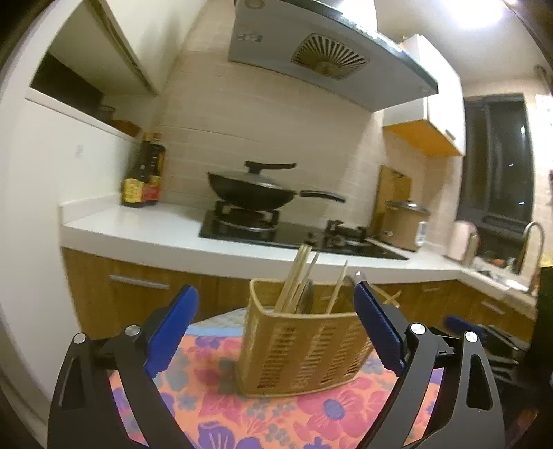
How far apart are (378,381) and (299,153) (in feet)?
3.250

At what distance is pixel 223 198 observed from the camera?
2.207ft

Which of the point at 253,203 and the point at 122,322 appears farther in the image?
the point at 253,203

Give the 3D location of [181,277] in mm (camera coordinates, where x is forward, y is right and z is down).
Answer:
(400, -195, 99)

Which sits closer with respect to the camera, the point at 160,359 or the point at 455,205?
the point at 160,359

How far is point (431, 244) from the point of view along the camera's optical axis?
1202 millimetres

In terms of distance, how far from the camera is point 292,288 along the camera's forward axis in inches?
9.31

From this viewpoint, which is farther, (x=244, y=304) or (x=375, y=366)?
(x=244, y=304)

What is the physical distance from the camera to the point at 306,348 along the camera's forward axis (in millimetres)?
199

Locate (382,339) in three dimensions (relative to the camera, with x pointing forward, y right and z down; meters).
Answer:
(0.076, 0.047, 0.049)

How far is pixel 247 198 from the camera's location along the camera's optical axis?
0.637 m

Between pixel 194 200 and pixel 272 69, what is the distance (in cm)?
77.4

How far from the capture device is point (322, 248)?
58.5 cm

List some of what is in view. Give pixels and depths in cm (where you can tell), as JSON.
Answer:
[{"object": "basket", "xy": [304, 349], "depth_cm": 19.9}, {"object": "tabletop", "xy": [276, 414]}]

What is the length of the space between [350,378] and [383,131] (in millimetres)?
1342

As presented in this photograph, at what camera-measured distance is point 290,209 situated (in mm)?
1067

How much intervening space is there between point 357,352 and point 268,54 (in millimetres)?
1121

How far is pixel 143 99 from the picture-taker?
71.7 centimetres
